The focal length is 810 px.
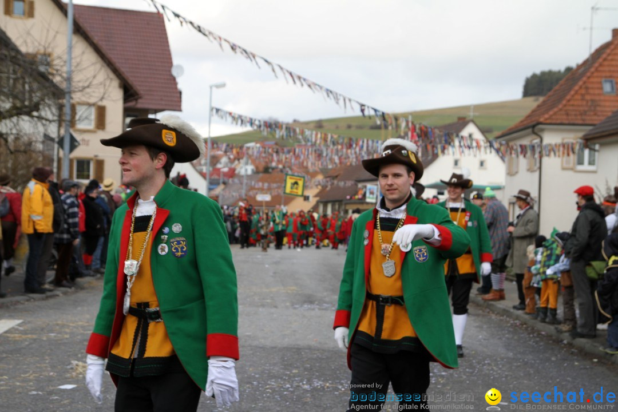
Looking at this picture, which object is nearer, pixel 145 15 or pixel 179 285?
pixel 179 285

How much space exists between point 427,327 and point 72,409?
300 cm

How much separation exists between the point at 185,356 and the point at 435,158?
6364 centimetres

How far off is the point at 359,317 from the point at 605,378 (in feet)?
14.4

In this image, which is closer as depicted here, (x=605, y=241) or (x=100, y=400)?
(x=100, y=400)

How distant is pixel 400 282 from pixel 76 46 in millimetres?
34711

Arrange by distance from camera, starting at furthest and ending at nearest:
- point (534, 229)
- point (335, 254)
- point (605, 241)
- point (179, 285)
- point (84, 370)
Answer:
1. point (335, 254)
2. point (534, 229)
3. point (605, 241)
4. point (84, 370)
5. point (179, 285)

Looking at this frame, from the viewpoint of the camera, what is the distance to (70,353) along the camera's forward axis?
8.19m

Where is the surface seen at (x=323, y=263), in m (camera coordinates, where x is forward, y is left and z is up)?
(24.94, -0.45, -1.76)

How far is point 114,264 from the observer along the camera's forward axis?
384 cm

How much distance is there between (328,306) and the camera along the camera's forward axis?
13.1 metres

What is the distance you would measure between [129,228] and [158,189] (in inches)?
8.8

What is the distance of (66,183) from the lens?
14.1 meters

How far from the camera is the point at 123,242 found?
3756 mm

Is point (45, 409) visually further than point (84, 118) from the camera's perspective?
No

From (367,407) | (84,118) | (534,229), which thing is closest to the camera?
(367,407)

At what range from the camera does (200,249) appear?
3596 mm

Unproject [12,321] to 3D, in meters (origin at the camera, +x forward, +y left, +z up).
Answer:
(10.08, 3.67, -1.43)

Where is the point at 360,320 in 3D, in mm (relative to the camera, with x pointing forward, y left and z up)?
(4648, -293, -652)

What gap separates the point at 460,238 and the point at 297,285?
12.3 metres

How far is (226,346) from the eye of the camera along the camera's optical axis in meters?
3.47

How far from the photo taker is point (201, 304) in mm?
3623

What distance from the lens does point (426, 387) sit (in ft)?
15.0
